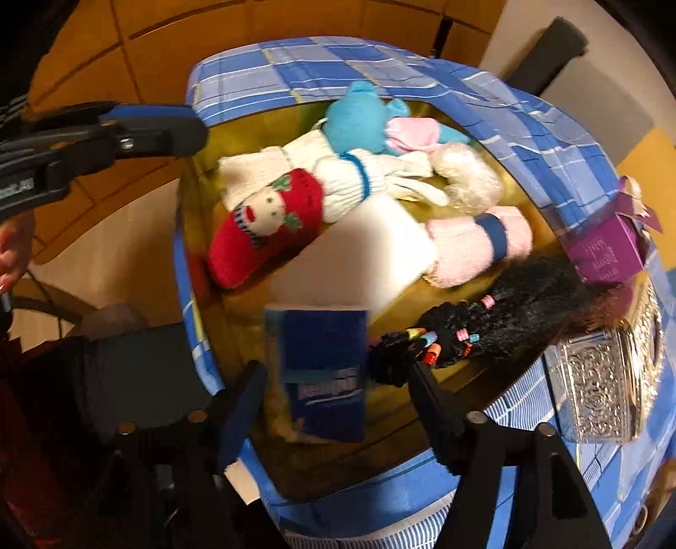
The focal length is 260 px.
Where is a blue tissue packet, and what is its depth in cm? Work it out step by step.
Location: (325, 372)
Opposite edges: (279, 374), (366, 375)
Size in the image = sqrt((366 - 279)^2 + (375 - 374)^2) = 87 px
True size: about 4.3 cm
Depth = focal length * true size / size in the image = 260 * 4.3 / 87 = 12.9 cm
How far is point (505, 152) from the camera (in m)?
0.283
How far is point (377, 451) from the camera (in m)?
0.128
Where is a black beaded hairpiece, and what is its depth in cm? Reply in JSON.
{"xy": [499, 321], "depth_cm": 13.0}
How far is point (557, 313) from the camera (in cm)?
11.7
